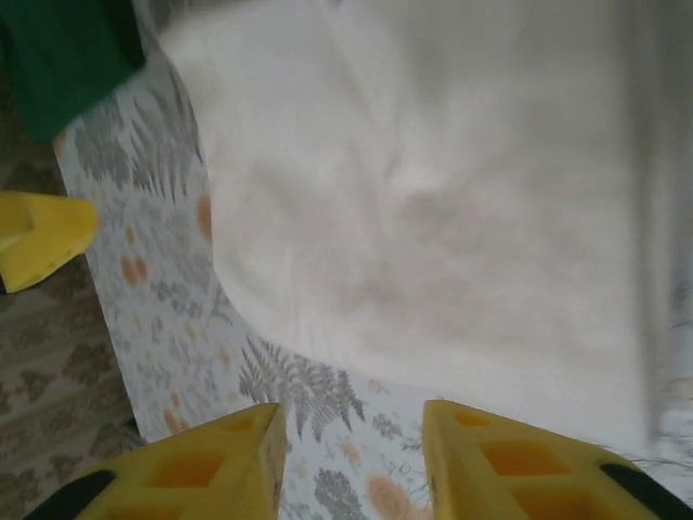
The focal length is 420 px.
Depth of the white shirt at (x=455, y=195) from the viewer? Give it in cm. 17.6 cm
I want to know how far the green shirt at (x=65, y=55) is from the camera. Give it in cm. 40.3 cm
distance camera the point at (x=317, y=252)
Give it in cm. 23.3 cm
